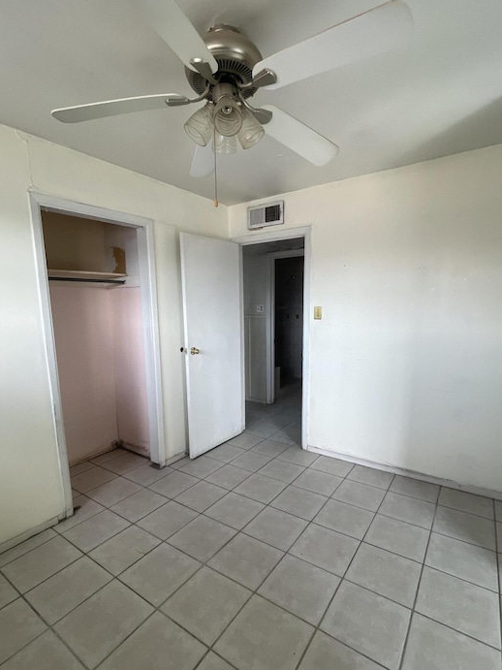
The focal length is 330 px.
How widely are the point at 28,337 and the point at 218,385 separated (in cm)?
161

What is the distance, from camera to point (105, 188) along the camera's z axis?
92.2 inches

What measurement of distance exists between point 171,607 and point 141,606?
0.14 metres

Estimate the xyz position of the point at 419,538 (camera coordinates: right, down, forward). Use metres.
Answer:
(0.99, 1.20, 1.85)

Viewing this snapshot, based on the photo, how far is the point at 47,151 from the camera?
2.04 metres

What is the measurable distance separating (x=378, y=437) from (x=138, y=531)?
1910 mm

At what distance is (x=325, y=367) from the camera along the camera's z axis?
9.45 ft

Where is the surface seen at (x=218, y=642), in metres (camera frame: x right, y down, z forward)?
(-0.13, 1.26, 1.25)

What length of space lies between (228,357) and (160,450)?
1.05 meters

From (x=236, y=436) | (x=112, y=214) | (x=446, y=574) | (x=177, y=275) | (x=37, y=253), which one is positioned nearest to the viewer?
(x=446, y=574)

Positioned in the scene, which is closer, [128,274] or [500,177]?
[500,177]

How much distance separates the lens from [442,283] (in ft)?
7.70

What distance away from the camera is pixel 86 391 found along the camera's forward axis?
3.00 metres

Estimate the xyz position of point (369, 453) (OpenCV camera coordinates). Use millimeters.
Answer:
(994, 1001, 2701)

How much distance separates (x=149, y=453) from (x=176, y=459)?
29 centimetres

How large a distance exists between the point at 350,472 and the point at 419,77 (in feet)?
8.16

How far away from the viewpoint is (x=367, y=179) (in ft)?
8.54

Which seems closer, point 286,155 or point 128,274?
point 286,155

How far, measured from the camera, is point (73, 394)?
289 centimetres

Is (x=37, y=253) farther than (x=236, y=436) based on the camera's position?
No

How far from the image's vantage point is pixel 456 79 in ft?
4.99

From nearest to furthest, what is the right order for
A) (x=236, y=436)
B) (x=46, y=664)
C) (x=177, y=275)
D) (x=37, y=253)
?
(x=46, y=664) → (x=37, y=253) → (x=177, y=275) → (x=236, y=436)

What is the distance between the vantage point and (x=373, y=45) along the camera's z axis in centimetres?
94
